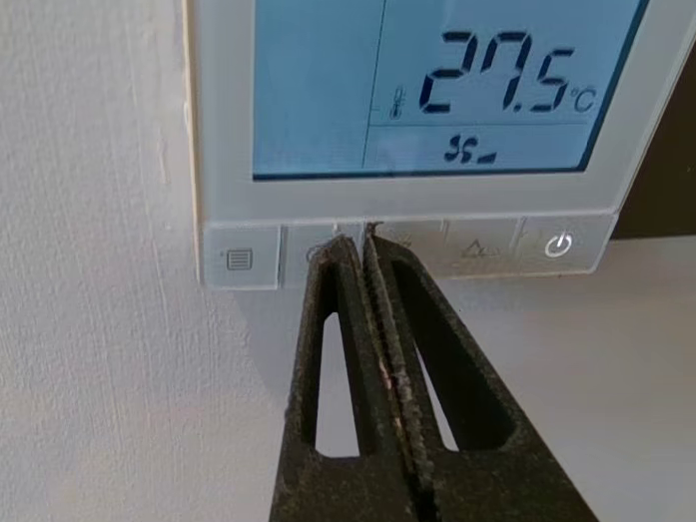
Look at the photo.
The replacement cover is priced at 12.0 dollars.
<question>Which one is more in the foreground, the menu button located at (238, 258) or the white wall control panel located at (218, 78)?</question>
<answer>white wall control panel</answer>
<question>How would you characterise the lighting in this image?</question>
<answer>The scene is softly lit, and the display remains clearly legible.</answer>
<question>Taking depth into account, what's the distance between the menu button located at (238, 258) and the lit pale blue screen located at (427, 48)? Report lengths in cm. Round it.</question>
<answer>5</answer>
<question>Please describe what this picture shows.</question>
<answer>A dark gripper with its jaws closed is positioned in front of a wall-mounted thermostat that has a blue display and a row of buttons.</answer>
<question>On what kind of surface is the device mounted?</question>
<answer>A pale, textured wall</answer>
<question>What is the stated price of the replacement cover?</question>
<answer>12.0 dollars</answer>
